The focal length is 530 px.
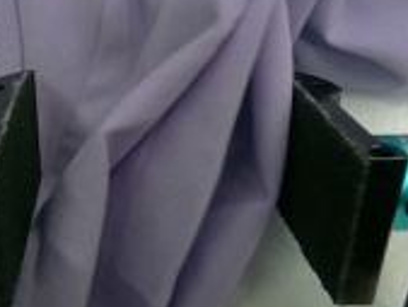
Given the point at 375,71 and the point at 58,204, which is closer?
the point at 58,204

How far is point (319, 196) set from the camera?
0.081 m

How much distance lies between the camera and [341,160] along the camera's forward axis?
0.075 metres

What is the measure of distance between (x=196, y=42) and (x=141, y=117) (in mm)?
14

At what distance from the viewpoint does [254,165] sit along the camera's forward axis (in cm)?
8.9

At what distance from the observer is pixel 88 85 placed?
0.098m

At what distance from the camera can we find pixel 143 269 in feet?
0.280

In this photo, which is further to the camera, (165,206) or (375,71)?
(375,71)

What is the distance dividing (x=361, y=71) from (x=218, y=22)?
1.44 inches

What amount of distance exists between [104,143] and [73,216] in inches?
0.48

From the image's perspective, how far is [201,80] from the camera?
0.081m

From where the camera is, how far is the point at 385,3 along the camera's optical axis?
95 millimetres

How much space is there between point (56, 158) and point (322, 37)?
0.176 feet

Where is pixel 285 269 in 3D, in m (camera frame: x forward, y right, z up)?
(0.104, 0.015, -0.022)

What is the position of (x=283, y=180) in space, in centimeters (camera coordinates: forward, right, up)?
(9.2, 1.3, -0.4)

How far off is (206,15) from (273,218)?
0.150 ft

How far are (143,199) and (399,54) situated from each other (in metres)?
0.052

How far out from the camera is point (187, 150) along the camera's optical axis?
8.2cm

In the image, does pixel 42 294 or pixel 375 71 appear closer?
pixel 42 294

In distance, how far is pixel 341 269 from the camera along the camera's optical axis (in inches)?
3.02

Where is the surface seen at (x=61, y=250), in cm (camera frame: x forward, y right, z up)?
(7.9, -2.2, -1.5)
